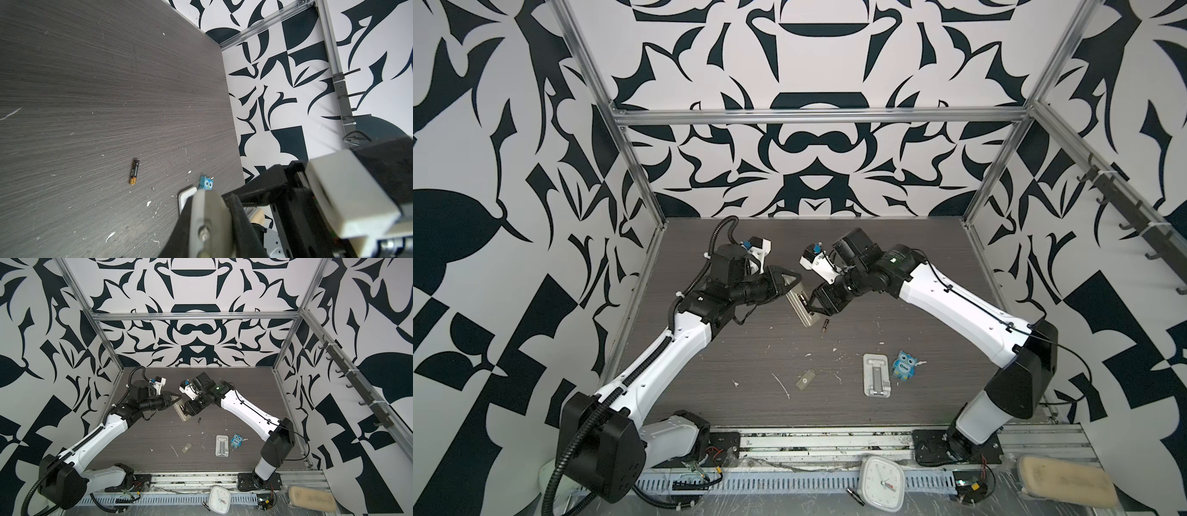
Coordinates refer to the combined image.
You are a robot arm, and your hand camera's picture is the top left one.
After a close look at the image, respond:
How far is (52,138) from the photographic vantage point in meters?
0.206

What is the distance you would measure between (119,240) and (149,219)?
0.059m

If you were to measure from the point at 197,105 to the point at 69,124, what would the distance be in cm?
33.6

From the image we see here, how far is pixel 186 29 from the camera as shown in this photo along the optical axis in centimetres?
53.1

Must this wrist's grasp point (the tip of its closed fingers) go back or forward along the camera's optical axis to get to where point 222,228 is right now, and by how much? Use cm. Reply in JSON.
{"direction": "back", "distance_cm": 2.9}

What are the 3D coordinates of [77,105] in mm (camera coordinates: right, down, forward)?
(-219, -27, 235)

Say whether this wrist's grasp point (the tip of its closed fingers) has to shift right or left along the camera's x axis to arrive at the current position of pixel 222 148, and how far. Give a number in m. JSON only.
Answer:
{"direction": "right", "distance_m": 0.048}

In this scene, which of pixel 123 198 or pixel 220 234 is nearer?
pixel 220 234

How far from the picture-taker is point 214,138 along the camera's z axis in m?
0.561

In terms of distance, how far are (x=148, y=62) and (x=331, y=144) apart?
728 mm

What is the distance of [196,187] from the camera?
1.432ft

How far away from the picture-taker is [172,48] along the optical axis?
0.447m

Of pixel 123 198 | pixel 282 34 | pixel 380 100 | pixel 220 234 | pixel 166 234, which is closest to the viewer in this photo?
pixel 220 234

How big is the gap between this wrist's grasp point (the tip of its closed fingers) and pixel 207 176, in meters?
0.412

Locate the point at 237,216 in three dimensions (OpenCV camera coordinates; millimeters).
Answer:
(13, 43, 71)

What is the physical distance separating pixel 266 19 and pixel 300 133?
519 millimetres

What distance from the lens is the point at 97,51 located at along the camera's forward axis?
273mm

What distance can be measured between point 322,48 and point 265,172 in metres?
0.683

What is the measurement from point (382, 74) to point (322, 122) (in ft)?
0.762

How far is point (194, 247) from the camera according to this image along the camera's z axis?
56 mm

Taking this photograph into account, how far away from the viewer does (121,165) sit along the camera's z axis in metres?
0.274

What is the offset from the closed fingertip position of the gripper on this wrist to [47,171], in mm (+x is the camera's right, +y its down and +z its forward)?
(-224, 10, 103)

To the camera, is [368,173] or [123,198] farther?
[123,198]

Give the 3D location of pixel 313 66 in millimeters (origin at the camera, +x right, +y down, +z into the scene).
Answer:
(432, -226, 610)

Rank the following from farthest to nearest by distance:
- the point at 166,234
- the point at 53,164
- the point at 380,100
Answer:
the point at 380,100 → the point at 166,234 → the point at 53,164

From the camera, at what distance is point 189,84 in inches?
19.34

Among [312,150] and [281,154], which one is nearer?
[312,150]
